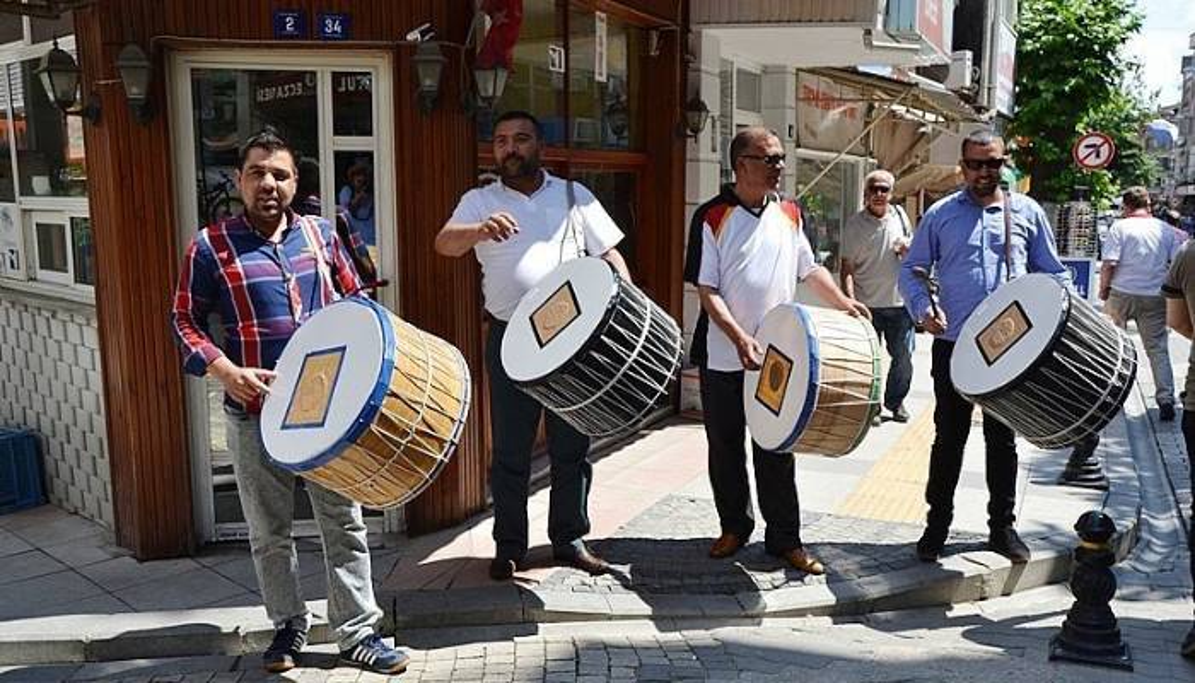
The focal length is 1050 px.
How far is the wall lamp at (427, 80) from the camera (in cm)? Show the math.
Edges: (423, 40), (433, 108)
Real size ≈ 31.4 cm
Size in the image = √((433 − 423)² + (108 − 40)²) = 69 px
Distance from the camera = focal length × real size ÷ size in the image = 1050 × 31.4 ÷ 69 = 477.8 cm
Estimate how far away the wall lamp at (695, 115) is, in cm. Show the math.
Edges: (697, 94), (697, 136)
Real size ≈ 30.3 cm
Size in the image = 136 − 94 = 42 px
Distance from the camera = focal length × real size ÷ size in the image = 1050 × 30.3 ÷ 42 = 757.5 cm
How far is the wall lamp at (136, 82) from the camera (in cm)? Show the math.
Edges: (127, 43), (146, 120)
Real size ≈ 34.8 cm
Size in the image = √((146 − 127)² + (120 − 43)²) = 79 px
Distance from the camera = focal length × real size ÷ size in the image = 1050 × 34.8 ÷ 79 = 462.5 cm
